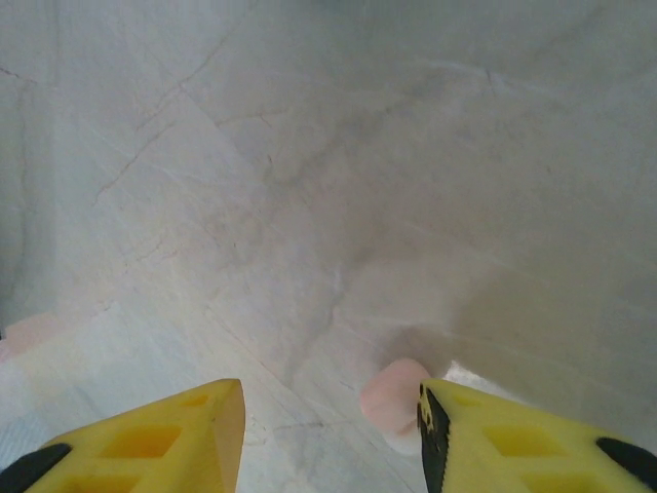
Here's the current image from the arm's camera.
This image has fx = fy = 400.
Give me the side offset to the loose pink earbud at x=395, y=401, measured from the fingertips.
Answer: 1.7 cm right or so.
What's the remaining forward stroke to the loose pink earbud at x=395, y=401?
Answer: About 0.7 cm.
